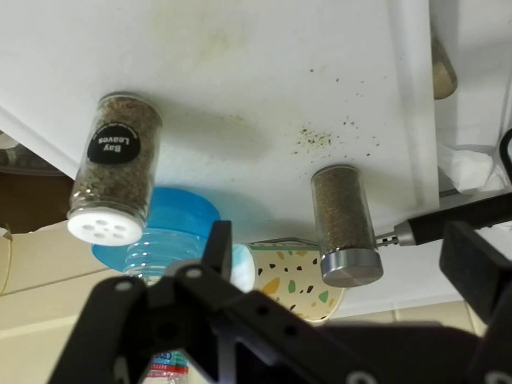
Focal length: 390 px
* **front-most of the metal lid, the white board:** The white board
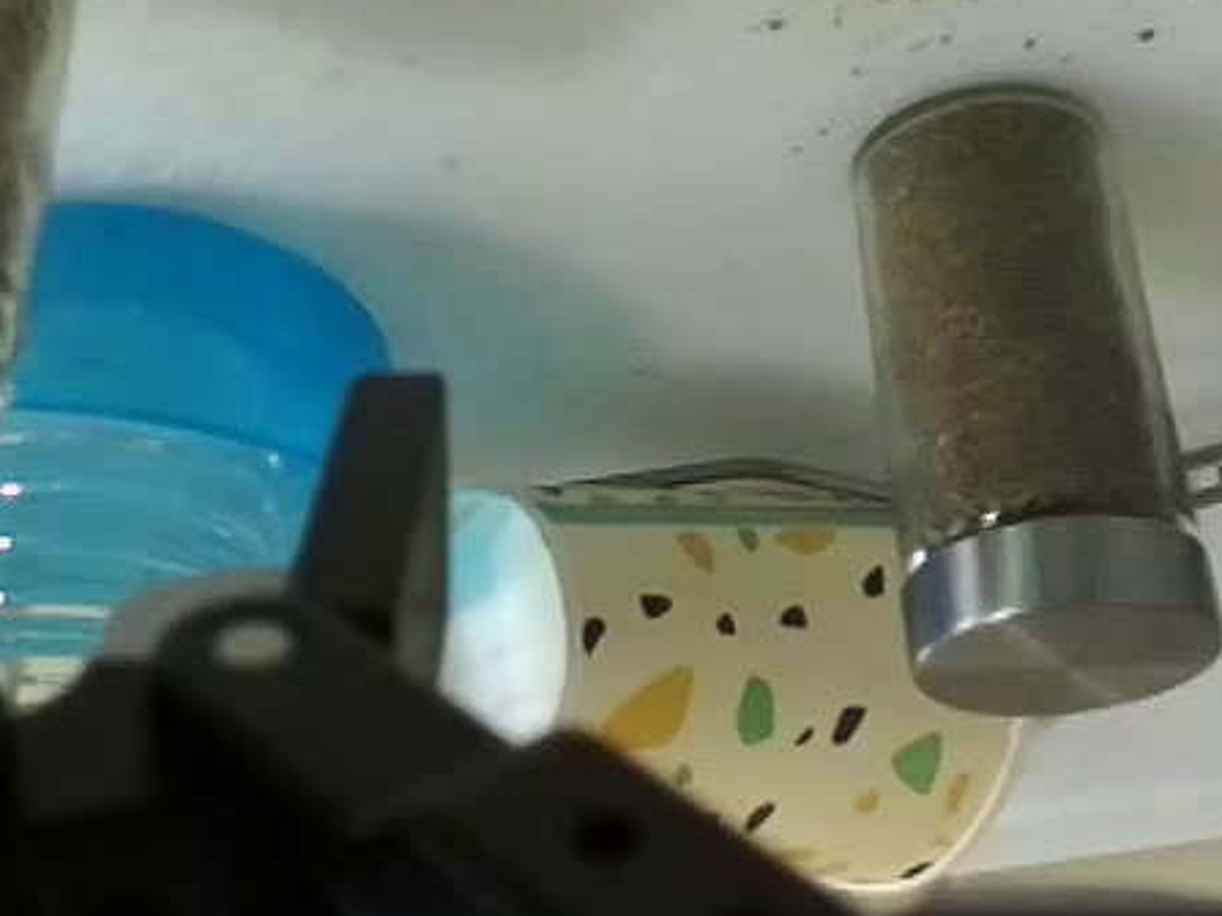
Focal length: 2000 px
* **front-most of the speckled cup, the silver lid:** The silver lid
